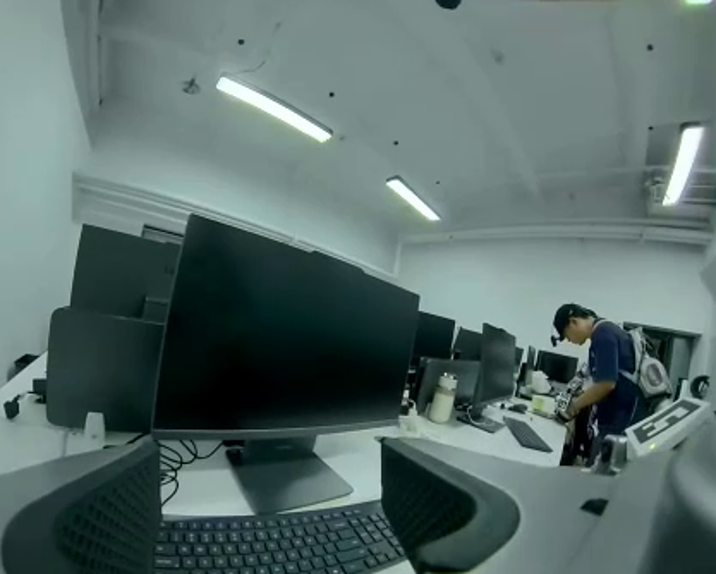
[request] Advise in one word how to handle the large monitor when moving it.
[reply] Carefully
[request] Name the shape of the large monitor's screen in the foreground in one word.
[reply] Rectangular
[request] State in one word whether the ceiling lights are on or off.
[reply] On
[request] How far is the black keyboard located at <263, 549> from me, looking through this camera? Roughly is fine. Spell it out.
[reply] Twenty-two centimetres
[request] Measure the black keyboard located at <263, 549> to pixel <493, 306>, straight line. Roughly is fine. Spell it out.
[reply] Four hundred thirty-five centimetres
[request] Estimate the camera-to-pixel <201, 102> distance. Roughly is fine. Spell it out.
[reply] Two hundred thirty-eight centimetres
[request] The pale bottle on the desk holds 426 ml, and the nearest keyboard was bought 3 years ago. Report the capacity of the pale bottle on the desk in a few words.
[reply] 426 ml
